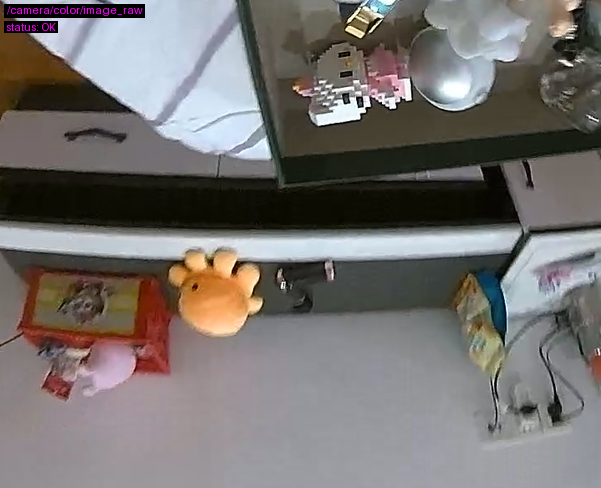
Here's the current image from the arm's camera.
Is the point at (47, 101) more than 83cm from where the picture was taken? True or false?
true
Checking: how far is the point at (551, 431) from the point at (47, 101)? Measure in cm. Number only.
150.3
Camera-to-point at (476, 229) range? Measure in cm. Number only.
102.6
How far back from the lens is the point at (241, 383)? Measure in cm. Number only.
124.0
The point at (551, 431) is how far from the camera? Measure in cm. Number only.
115.7
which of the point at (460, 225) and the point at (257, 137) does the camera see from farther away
point at (460, 225)
